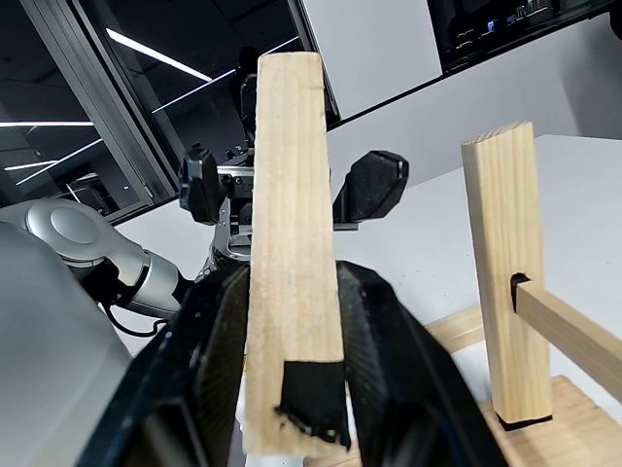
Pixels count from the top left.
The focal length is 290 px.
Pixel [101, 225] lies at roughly 0.290 metres from the camera.
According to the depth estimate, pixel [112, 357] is 0.200 metres from the camera.
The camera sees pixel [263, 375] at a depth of 0.085 metres.
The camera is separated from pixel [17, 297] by 0.171 metres.
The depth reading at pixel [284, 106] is 0.124 metres.
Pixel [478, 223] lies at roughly 0.197 metres from the camera.
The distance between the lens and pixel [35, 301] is 0.178 metres.
